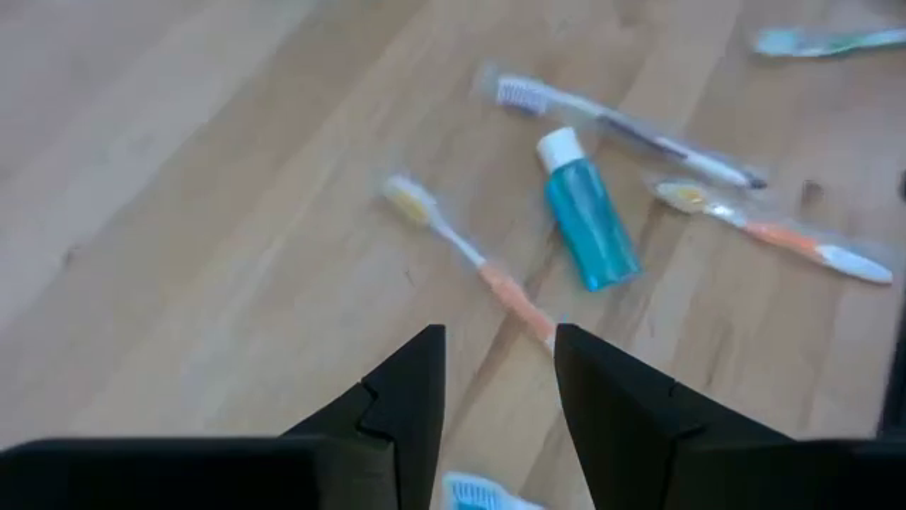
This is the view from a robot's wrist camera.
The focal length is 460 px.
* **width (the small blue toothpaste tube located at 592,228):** 3.2 cm.
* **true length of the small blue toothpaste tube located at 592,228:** 9.1 cm.
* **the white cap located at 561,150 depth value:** 25.8 cm.
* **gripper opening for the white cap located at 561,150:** 2.3 cm.
